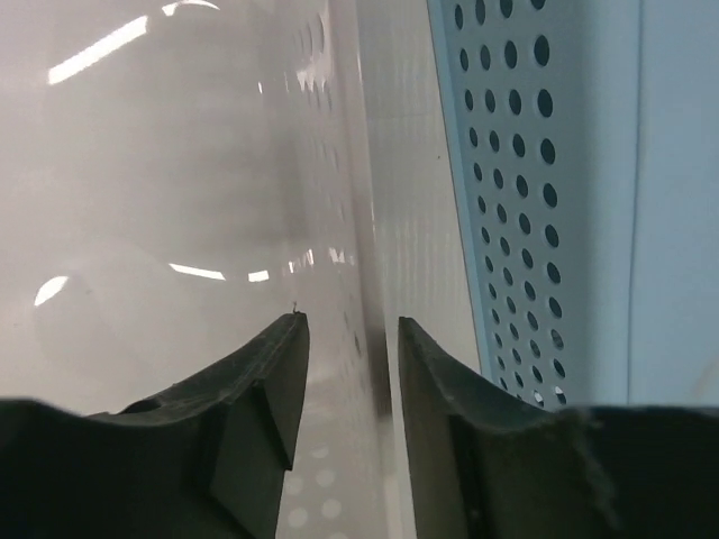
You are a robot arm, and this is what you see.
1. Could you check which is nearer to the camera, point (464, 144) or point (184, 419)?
It's point (184, 419).
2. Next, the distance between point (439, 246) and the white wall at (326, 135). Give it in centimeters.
Around 7.6 centimetres.
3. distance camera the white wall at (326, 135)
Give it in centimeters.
17.5 centimetres or so.
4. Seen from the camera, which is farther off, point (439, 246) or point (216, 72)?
The farther one is point (439, 246).
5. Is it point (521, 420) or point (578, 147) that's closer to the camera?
Point (521, 420).
